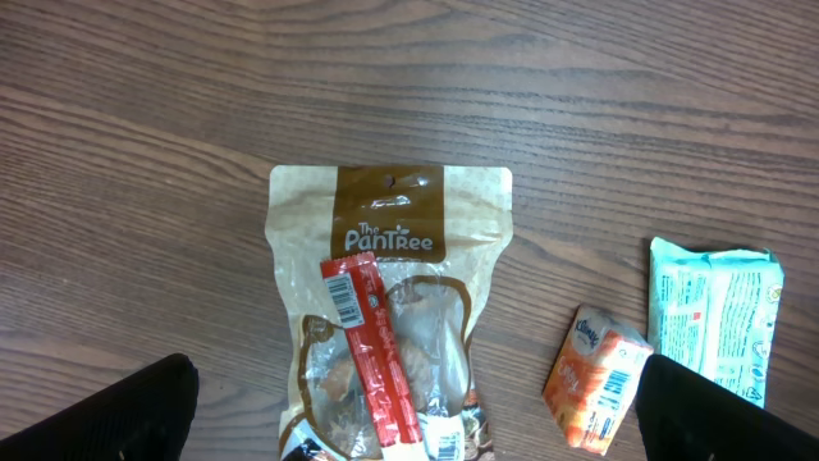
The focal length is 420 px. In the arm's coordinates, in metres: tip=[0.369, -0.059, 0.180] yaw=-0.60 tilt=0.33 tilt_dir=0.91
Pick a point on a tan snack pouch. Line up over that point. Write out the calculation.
Tan snack pouch: pixel (388, 256)
Where the gripper would land: (404, 252)
Gap right in the picture: about -0.009 m
Gap up in the picture: about -0.003 m
Picture right, in the arm's axes = (cos(yaw), sin(yaw)) = (cos(-0.60), sin(-0.60)) = (0.825, -0.565)
Picture up, in the arm's axes = (-sin(yaw), cos(yaw)) = (0.565, 0.825)
Move = gap right * picture right + gap up * picture up = -0.009 * (0.825, -0.565) + (-0.003) * (0.565, 0.825) = (-0.009, 0.003) m
Target = tip + move = (0.369, -0.059) + (-0.009, 0.003) = (0.360, -0.056) m
Length of the move = sqrt((-0.009)^2 + 0.003^2) = 0.009 m
Lined up before the move (within 0.02 m)? 0.009 < 0.02, so yes
